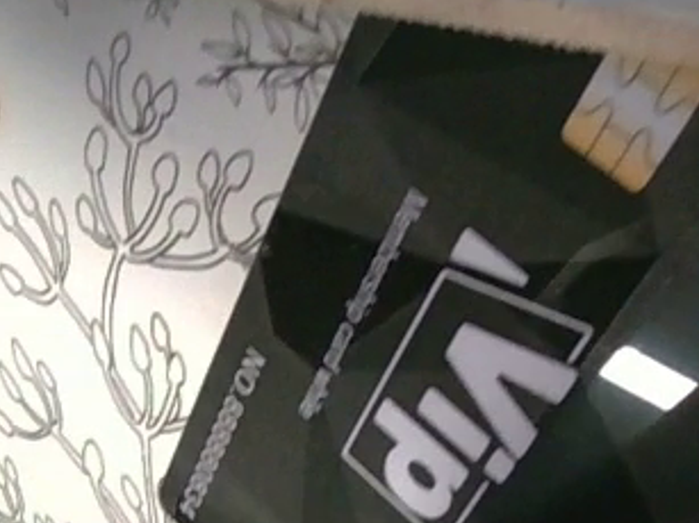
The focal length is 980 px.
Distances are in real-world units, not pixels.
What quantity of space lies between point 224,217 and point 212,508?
37 millimetres

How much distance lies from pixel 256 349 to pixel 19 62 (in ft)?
0.150

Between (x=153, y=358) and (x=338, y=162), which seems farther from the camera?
(x=153, y=358)

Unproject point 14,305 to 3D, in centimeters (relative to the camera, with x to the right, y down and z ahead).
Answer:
(-4.4, 0.6, 13.5)

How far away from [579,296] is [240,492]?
0.172 ft

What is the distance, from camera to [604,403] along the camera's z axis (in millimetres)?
82

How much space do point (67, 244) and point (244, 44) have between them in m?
0.040

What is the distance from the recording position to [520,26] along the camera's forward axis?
0.253 feet

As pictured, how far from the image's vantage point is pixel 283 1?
96 millimetres

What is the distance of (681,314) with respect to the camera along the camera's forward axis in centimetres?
7.7

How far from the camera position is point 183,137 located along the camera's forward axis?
109 millimetres

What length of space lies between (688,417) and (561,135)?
0.026 m

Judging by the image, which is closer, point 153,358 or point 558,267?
point 558,267

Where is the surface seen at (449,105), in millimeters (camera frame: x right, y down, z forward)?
(9, -13, 87)

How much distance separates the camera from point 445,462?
0.312 feet

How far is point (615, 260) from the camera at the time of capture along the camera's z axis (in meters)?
0.079

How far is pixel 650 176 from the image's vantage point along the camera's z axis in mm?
76

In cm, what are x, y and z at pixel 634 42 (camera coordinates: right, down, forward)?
(2.1, -1.6, 7.2)

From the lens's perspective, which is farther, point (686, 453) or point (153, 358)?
point (153, 358)

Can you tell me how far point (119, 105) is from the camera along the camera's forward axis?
4.48 inches
